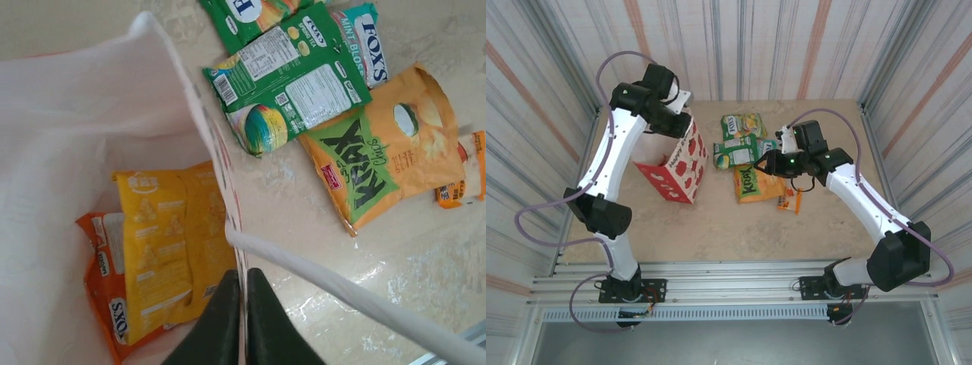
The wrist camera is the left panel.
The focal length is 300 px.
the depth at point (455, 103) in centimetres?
41.5

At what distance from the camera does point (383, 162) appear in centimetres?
36.1

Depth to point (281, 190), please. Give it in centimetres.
37.8

